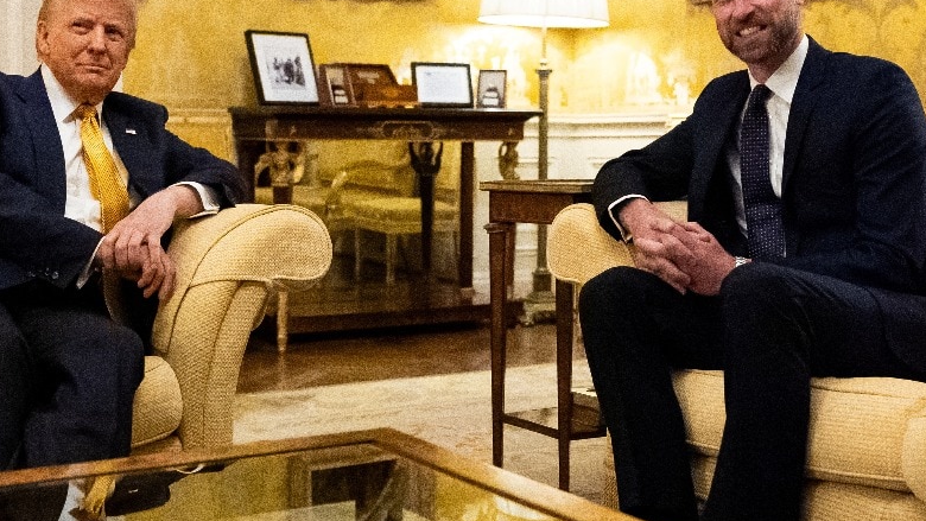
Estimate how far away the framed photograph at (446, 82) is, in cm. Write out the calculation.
Edge pixels: (413, 82), (472, 82)
Actual span ~ 25.5 cm
Span in the image = 472 - 413 = 59 px
Focal length ~ 1360 px
Distance = focal length * actual span / span in the image = 1360 * 25.5 / 59 = 587.8 cm
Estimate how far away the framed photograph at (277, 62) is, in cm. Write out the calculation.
Edge pixels: (281, 32), (281, 105)
Actual span ~ 29.8 cm
Span in the image = 105 - 32 = 73 px
Distance = focal length * actual span / span in the image = 1360 * 29.8 / 73 = 555.2 cm
